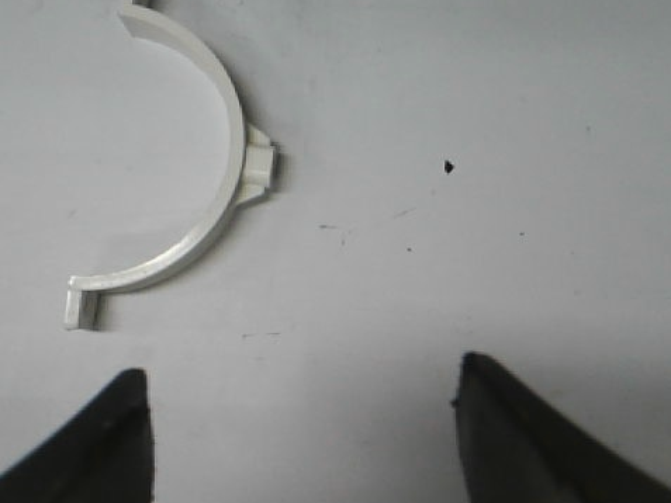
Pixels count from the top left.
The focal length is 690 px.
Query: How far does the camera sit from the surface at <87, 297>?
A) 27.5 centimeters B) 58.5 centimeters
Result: A) 27.5 centimeters
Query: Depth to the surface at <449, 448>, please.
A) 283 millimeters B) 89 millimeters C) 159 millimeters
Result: A) 283 millimeters
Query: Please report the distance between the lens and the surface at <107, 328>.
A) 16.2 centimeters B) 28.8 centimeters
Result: B) 28.8 centimeters
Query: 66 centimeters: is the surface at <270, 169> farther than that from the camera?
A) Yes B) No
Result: B) No
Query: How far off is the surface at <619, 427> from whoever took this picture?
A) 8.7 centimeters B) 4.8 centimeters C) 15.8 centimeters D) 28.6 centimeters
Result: D) 28.6 centimeters
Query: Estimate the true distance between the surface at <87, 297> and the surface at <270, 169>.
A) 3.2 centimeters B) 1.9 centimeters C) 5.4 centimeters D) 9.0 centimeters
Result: D) 9.0 centimeters
